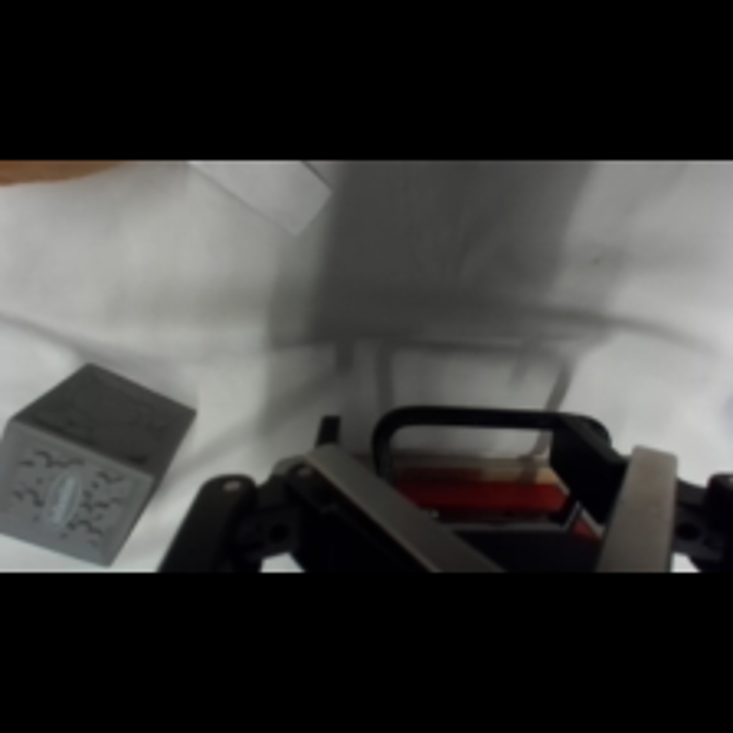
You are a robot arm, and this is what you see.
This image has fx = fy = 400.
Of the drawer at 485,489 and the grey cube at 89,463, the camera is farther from the drawer.
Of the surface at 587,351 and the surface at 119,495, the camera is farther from the surface at 587,351.
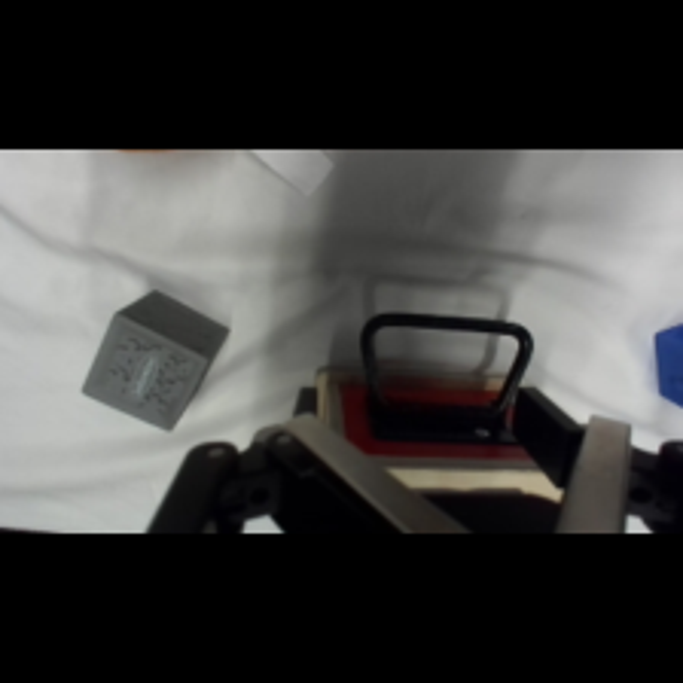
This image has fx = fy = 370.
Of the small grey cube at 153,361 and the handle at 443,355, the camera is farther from the handle.
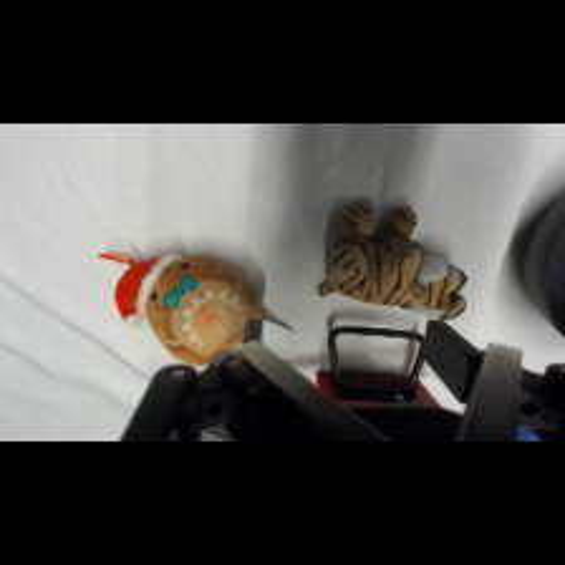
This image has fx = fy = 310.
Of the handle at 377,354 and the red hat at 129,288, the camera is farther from the handle.
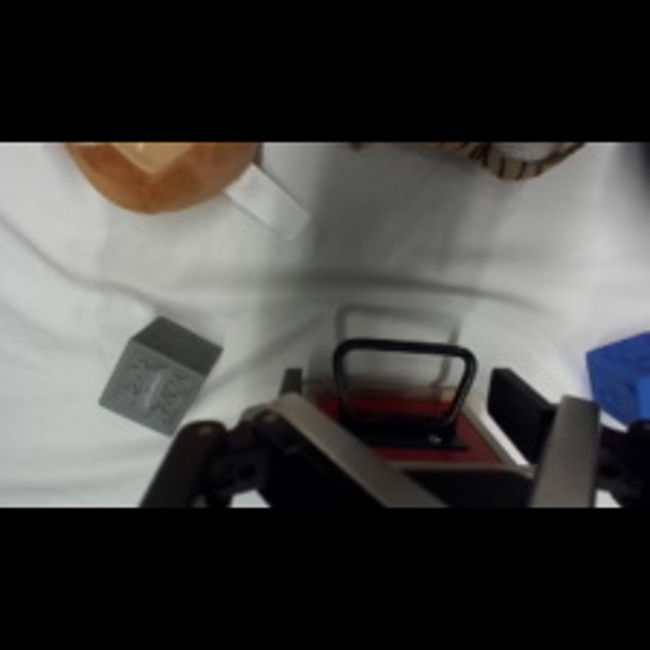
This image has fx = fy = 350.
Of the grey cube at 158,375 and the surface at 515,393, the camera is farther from the grey cube at 158,375.
